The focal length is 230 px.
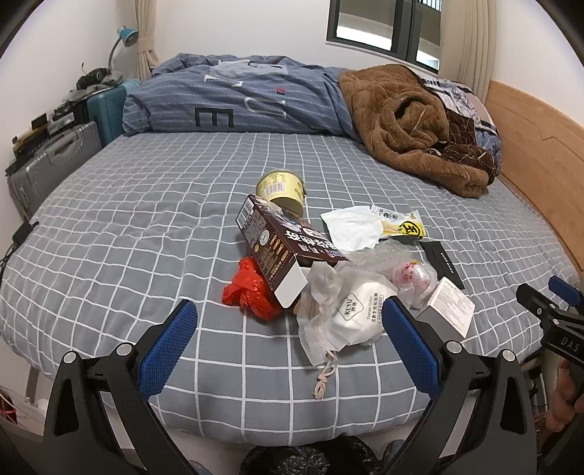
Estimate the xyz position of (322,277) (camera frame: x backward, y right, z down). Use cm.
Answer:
(-20.5, 2.7, 3.6)

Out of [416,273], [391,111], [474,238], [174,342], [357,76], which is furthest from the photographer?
[357,76]

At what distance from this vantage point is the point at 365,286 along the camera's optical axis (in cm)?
24.1

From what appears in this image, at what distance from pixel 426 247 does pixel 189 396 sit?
438 mm

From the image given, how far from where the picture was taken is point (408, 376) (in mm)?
204

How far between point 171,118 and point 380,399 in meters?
1.03

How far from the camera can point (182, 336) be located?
0.297ft

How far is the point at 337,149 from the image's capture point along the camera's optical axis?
74.3 cm

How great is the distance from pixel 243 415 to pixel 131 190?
1.661 ft

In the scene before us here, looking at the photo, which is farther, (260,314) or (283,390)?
(260,314)

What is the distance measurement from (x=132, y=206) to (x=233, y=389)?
400 millimetres

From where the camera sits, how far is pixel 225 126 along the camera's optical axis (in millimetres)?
772

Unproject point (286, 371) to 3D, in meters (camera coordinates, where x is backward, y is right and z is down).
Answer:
(-0.207, -0.005, 0.138)

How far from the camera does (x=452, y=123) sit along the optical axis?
2.539 ft

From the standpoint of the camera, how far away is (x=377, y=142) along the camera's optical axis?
2.300ft

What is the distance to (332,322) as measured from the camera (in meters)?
0.23

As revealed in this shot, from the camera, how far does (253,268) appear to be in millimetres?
256

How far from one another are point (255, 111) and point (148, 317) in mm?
767

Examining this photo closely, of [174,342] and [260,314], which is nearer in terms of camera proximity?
[174,342]

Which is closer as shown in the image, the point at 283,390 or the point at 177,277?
the point at 283,390

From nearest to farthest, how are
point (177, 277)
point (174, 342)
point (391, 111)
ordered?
point (174, 342), point (177, 277), point (391, 111)

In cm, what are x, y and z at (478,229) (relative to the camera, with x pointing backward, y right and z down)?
(-45.5, 49.5, -2.4)

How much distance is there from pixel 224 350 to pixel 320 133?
859mm
